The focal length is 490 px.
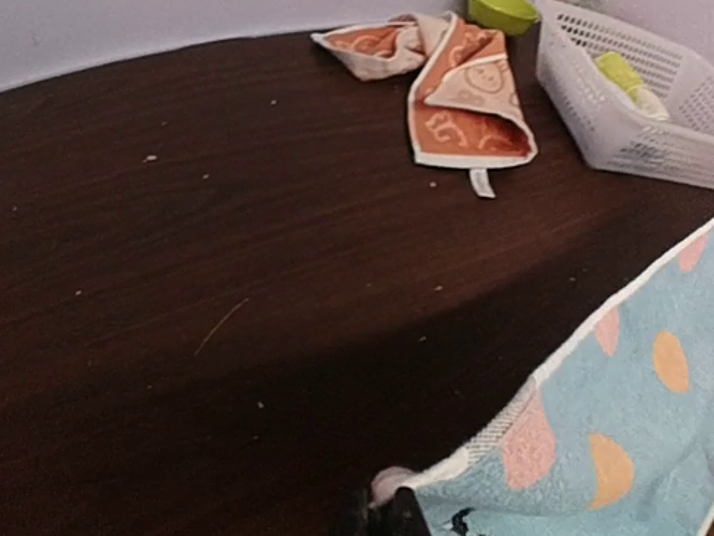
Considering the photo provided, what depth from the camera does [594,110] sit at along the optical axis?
18.40 inches

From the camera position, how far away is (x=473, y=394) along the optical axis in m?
0.326

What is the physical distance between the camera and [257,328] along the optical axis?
1.071ft

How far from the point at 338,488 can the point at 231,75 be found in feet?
1.360

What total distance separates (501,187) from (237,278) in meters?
0.265

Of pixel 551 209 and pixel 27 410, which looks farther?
pixel 551 209

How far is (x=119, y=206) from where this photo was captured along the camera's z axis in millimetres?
362

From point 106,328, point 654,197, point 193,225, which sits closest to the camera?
point 106,328

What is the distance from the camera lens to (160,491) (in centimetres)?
25.2

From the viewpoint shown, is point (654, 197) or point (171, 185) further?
point (654, 197)

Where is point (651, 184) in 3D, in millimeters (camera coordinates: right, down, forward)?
(359, -101, 524)

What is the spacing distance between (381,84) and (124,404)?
0.415 meters

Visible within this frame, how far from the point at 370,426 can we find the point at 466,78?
410 millimetres

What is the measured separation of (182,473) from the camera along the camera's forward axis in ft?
0.855

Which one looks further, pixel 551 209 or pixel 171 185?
pixel 551 209

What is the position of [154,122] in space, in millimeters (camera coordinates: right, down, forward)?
(-190, -135, 425)

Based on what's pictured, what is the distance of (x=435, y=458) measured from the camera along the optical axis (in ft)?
0.969

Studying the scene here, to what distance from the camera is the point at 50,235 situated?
33.3 cm

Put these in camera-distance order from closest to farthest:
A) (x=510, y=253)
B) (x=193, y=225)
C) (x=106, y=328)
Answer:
1. (x=106, y=328)
2. (x=193, y=225)
3. (x=510, y=253)

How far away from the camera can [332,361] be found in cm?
32.3

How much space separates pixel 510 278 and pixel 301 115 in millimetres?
250

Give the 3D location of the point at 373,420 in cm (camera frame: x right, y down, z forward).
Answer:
(1.0, 9.7, 30.4)

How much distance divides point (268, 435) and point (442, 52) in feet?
1.491
